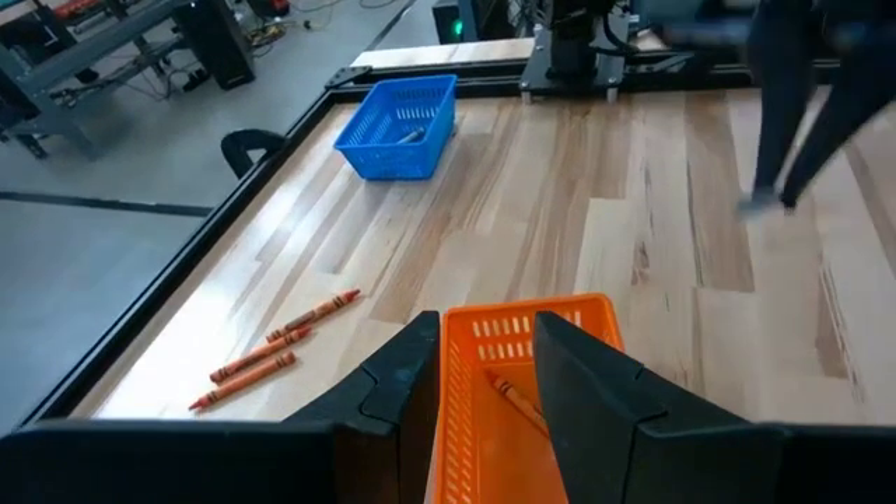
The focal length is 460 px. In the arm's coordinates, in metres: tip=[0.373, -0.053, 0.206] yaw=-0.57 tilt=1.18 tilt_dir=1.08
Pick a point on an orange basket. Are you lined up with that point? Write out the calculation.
Orange basket: at (521, 367)
Where the gripper would land, going straight down: below the image
Offset right in the image: about 0.000 m
Offset up in the image: about 0.122 m
Image right, in the arm's axes = (cos(yaw), sin(yaw)) = (cos(-0.57), sin(-0.57)) = (0.842, -0.540)
Image up, in the arm's axes = (-sin(yaw), cos(yaw)) = (0.540, 0.842)
Move = offset right * image right + offset up * image up = 0.000 * (0.842, -0.540) + 0.122 * (0.540, 0.842) = (0.066, 0.103) m
Target = tip + move = (0.373, -0.053) + (0.066, 0.103) = (0.439, 0.050) m
Length of the move = sqrt(0.066^2 + 0.103^2) = 0.122 m
Lined up (within 0.02 m)? 0.122 >= 0.02, so no
